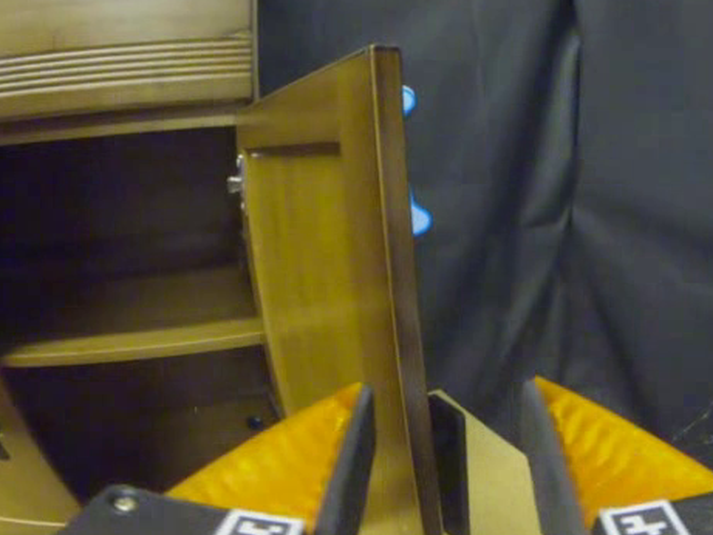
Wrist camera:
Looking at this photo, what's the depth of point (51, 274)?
Close to 0.679 m.
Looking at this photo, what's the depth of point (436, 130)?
Close to 0.938 m.
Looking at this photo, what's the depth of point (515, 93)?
Close to 0.939 m.
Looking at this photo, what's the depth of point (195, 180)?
Close to 0.733 m.
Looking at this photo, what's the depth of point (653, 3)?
Close to 0.743 m.
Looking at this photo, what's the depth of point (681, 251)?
Close to 0.758 m.
